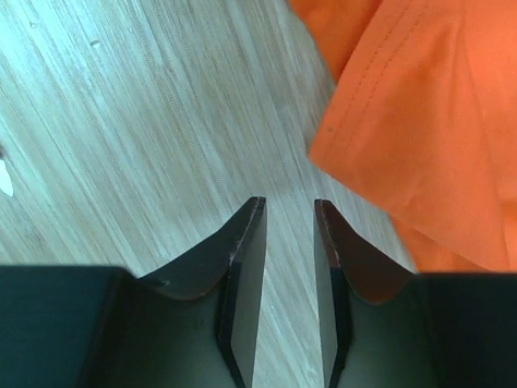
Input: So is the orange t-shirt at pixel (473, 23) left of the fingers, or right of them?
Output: right
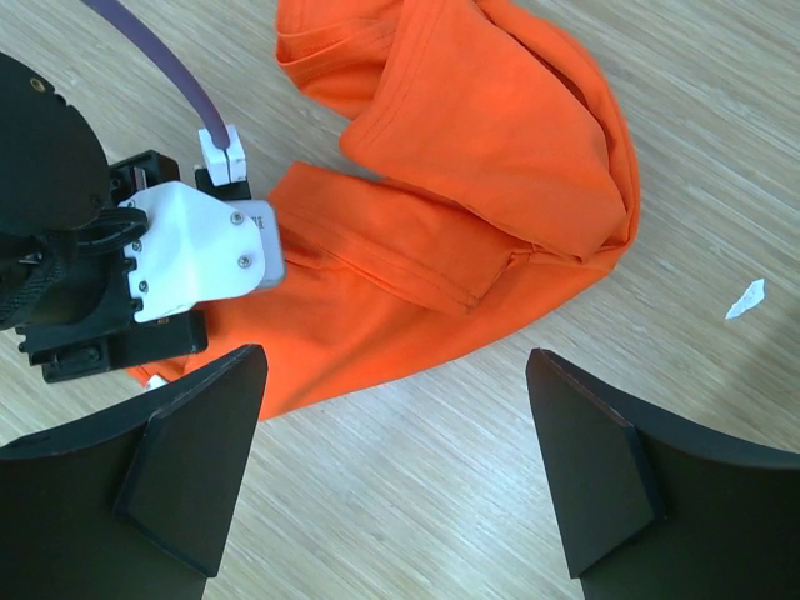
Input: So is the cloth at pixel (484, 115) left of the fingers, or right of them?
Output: right
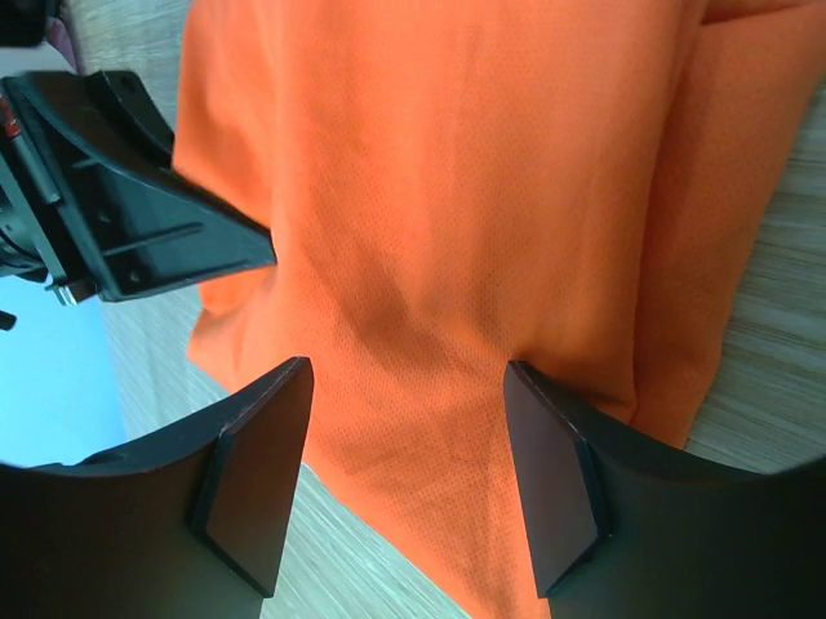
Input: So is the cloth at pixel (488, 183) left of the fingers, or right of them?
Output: right
